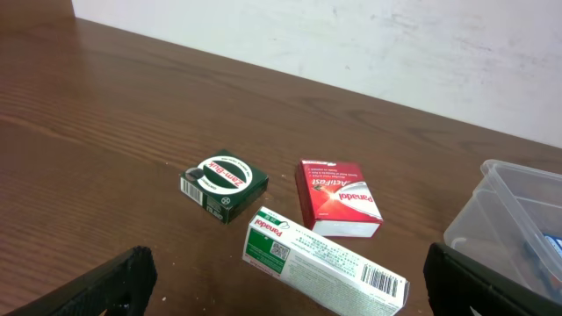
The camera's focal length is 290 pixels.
Tell me how wide the green square box at pixel (223, 183) is. Report lengths in centimeters. Just the number.
Answer:
6.6
From this vantage point, how far off is the long white-and-green box at pixel (344, 281), in centimeters? Just the number.
Answer:
20.0
Is the red box at pixel (338, 205) small enough across to fit a 3.8 cm opening? (yes/no)
Answer:
no
